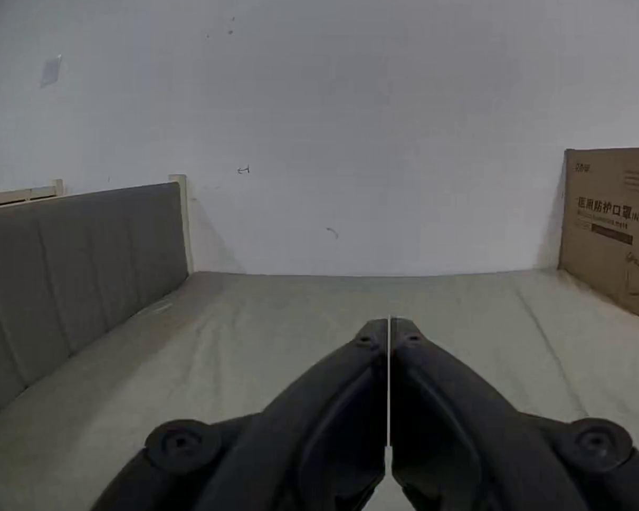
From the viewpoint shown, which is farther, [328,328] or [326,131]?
[326,131]

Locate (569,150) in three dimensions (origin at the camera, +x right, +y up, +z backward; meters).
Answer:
(0.957, 0.379, -0.825)

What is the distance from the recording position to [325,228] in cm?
107.7

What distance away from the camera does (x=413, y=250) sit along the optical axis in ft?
3.435

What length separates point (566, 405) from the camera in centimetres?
36.3

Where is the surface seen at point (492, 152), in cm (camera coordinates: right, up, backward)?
(61.2, 35.9, -89.7)

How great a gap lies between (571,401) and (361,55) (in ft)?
3.749

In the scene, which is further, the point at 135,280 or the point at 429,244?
the point at 429,244

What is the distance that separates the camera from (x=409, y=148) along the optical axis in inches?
37.26

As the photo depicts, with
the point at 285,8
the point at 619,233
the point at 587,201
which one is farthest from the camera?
the point at 285,8

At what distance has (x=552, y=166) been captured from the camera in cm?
86.6

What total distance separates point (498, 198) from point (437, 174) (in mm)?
257

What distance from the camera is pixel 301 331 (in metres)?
0.742

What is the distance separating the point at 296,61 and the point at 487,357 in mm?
1078

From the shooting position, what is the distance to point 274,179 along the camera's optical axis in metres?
1.055

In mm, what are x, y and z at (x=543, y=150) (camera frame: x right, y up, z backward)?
(833, 373, -855)

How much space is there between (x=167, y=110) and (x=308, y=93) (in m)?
0.604

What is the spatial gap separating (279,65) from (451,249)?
36.52 inches

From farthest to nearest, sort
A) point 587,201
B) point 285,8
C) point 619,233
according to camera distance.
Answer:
point 285,8
point 587,201
point 619,233

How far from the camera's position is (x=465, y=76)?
0.832 m

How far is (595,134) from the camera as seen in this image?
0.780 m

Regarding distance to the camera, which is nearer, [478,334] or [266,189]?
[478,334]

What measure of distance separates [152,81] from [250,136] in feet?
1.823
